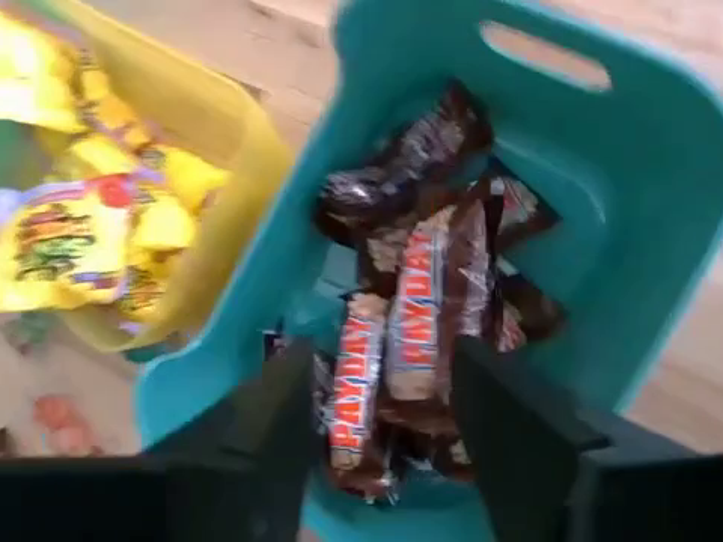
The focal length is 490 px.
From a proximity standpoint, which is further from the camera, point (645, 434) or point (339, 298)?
point (339, 298)

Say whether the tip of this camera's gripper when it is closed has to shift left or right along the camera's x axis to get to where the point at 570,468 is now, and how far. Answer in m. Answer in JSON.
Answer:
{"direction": "right", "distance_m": 0.019}

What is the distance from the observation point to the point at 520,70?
18.8cm

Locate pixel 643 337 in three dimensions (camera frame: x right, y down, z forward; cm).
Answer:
(8.6, 2.0, 15.2)

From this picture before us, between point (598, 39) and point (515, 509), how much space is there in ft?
0.472

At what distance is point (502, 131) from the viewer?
0.226 m

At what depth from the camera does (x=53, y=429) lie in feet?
0.931

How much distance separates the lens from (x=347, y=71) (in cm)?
19.5

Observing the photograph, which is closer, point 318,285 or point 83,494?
point 83,494

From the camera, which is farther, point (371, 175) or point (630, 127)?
point (371, 175)

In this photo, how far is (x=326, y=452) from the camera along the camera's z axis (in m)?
0.203

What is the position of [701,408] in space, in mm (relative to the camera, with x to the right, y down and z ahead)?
(143, 58, 210)

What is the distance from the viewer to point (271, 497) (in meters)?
0.066

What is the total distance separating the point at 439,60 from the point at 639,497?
7.44 inches

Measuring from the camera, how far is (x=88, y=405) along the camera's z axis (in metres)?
0.281

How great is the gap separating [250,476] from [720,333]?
22.5cm

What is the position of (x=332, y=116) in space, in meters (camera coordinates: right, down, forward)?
(-0.013, -0.065, 0.204)

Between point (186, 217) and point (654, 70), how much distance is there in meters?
0.193

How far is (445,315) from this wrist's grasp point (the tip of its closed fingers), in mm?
86

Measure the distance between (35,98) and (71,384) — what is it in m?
0.163

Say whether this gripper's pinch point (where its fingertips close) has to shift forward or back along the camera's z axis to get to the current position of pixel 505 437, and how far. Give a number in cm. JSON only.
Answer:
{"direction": "back", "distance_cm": 3.1}

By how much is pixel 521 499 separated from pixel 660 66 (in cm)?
13.7

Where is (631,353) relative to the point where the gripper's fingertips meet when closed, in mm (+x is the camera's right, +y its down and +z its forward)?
(77, 7, 44)

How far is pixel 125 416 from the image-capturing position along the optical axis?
0.275 metres

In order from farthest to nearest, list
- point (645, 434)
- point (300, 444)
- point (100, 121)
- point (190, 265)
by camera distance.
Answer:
point (100, 121) → point (190, 265) → point (300, 444) → point (645, 434)

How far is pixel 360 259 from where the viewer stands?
231 millimetres

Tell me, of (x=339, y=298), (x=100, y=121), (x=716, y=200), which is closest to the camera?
(x=716, y=200)
